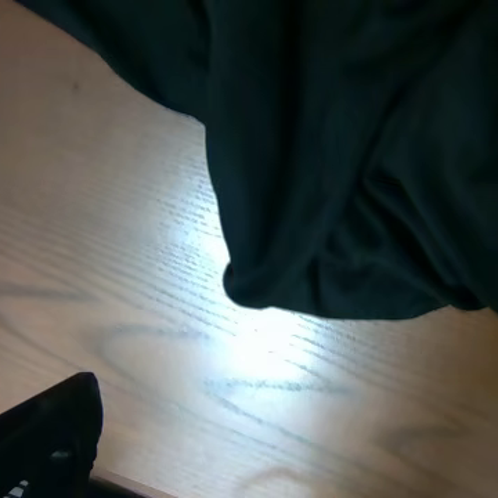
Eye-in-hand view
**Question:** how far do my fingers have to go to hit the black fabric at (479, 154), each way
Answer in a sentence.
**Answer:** Relative to the jaws and in their own frame, the black fabric at (479, 154) is 0.085 m to the right, 0.020 m up and 0.151 m forward.

